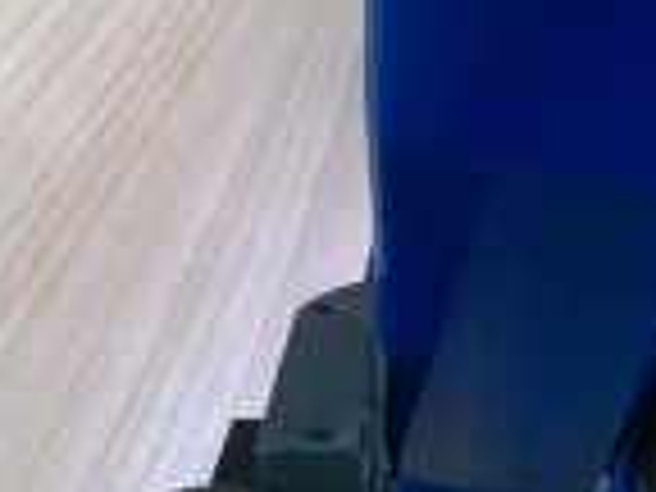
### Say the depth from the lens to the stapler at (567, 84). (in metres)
0.059 metres.

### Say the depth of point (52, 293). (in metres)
0.179 metres.

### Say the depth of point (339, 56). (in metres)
0.209 metres.

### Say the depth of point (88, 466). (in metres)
0.158 metres.

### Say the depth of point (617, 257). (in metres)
0.068 metres.

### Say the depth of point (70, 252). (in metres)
0.184 metres.

